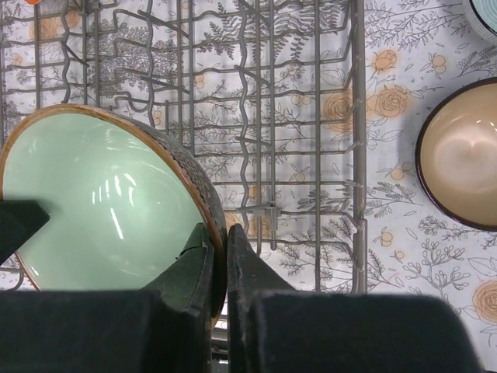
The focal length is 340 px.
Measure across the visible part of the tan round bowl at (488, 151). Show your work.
Real size ≈ 11.0 cm
Edge pixels: (481, 80), (481, 229)
Size in the image = 229 - 80 = 149 px
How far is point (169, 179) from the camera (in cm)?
16.4
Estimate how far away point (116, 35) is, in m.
0.380
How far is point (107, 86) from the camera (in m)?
0.386
